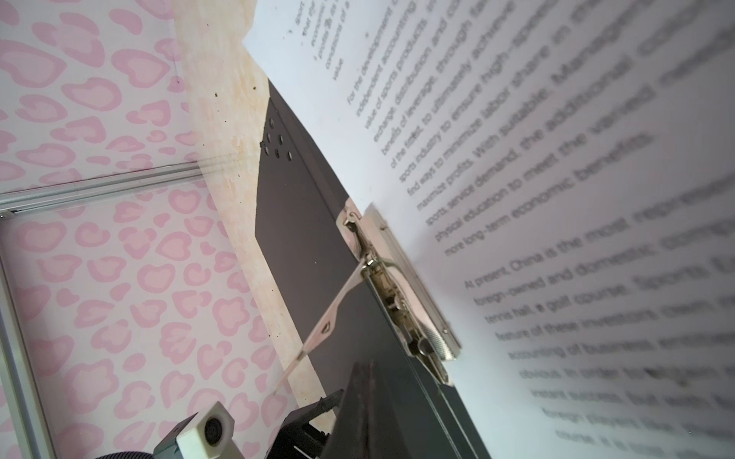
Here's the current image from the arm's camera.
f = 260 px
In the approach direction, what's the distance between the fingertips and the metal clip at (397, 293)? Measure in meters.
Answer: around 0.034 meters
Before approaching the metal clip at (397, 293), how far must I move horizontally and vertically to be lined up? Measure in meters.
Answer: right 0.017 meters, then up 0.008 meters
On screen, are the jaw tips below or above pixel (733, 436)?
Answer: above
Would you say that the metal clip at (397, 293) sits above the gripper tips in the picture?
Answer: yes
